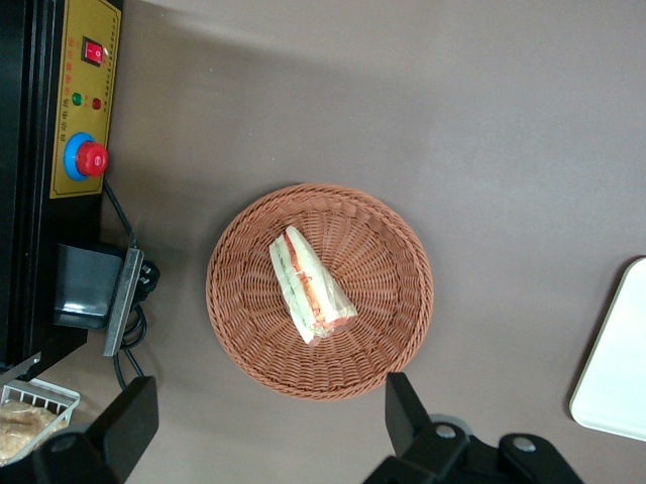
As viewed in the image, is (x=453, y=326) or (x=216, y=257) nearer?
(x=216, y=257)

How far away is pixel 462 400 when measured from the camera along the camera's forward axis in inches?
22.92

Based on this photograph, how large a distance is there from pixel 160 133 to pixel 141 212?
11.2 cm

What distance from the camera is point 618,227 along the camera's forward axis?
519mm

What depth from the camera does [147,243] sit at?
1.824 feet

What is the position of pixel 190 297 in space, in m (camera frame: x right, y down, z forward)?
(-0.198, 0.074, 0.570)

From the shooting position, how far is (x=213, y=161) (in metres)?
0.53

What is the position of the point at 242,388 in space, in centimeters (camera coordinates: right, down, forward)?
(-12.7, 21.7, 59.7)

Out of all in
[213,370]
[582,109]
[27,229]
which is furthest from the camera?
[213,370]

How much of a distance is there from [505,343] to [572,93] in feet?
1.13

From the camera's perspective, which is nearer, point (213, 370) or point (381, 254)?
point (381, 254)

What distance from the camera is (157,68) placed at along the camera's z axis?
0.51m

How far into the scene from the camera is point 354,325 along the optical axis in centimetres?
54.8

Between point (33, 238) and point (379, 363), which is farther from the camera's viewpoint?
point (379, 363)

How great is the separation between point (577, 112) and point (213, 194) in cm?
48.5

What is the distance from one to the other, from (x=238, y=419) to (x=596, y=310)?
1.802 ft

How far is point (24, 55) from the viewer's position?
1.238 ft

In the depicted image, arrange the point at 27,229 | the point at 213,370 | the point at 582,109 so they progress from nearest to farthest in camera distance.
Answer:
1. the point at 27,229
2. the point at 582,109
3. the point at 213,370

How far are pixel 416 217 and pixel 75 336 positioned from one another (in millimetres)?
506

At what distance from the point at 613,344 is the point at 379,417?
1.147 feet

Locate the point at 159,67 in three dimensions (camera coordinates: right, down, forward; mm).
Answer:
(-216, -235, 506)

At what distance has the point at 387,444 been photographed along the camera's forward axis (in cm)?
60.4

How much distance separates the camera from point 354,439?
605 millimetres
